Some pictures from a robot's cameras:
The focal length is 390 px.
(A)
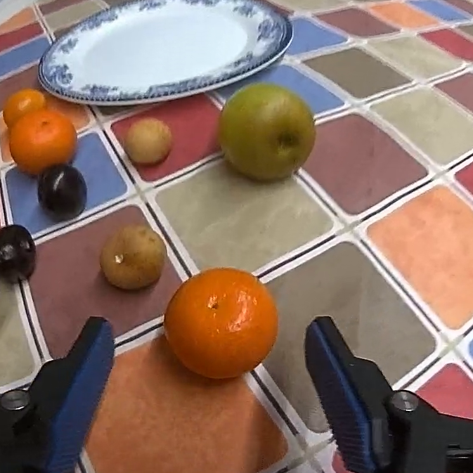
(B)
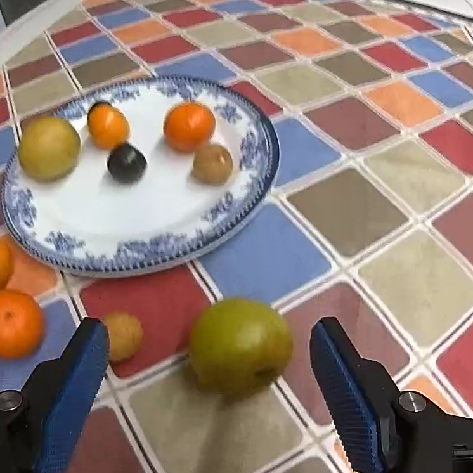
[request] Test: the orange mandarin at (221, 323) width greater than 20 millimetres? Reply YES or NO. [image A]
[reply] YES
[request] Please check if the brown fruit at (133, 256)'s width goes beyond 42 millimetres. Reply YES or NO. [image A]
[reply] NO
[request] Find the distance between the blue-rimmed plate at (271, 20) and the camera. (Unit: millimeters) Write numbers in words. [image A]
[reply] three hundred nine millimetres
